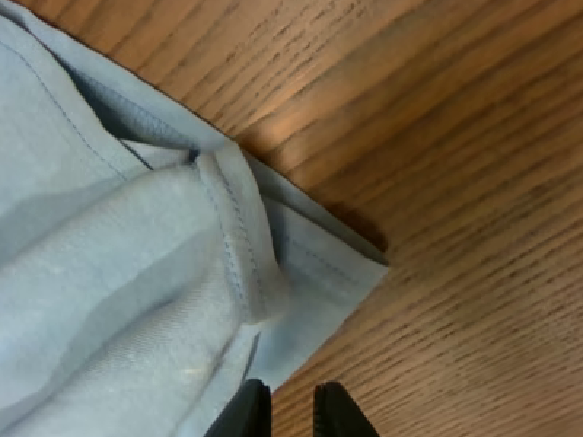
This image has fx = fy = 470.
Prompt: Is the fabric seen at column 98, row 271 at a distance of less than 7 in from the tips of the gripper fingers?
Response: Yes.

